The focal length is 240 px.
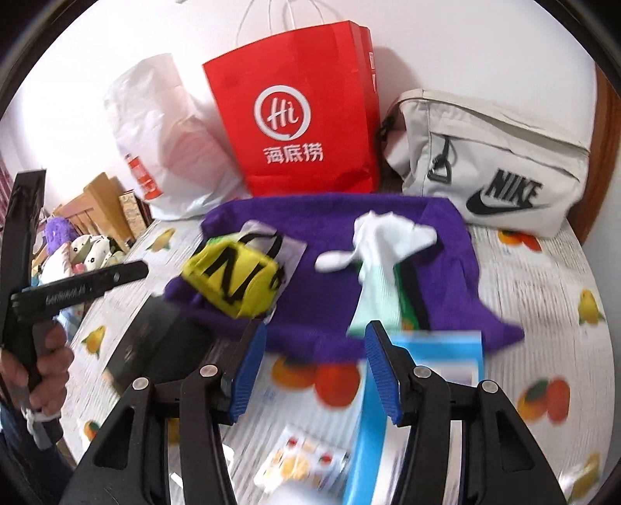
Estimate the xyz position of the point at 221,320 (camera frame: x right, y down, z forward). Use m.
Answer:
(-0.093, 0.056, 0.220)

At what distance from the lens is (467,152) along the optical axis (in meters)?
0.23

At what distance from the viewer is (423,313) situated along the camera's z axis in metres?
0.21

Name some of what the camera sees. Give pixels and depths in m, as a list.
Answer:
- beige bag (489,163): 0.222 m

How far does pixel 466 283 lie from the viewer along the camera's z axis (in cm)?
20.5

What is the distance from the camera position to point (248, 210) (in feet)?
1.19

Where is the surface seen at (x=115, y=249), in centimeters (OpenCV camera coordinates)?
(-96.2, -6.8, 84.6)

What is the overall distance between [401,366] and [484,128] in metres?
0.30

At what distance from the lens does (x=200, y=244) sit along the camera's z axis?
31.4 centimetres

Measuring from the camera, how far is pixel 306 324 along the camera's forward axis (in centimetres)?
24.0

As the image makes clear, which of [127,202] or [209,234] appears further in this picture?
[127,202]

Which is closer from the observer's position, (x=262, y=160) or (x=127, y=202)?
(x=262, y=160)

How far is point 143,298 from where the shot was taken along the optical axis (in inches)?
12.30

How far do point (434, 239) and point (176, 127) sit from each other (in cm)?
41.0

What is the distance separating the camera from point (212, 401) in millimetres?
62

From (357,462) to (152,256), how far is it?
0.46 meters

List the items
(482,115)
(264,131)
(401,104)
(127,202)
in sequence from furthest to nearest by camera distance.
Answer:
1. (127,202)
2. (264,131)
3. (401,104)
4. (482,115)

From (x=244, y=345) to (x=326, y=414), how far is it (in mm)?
138
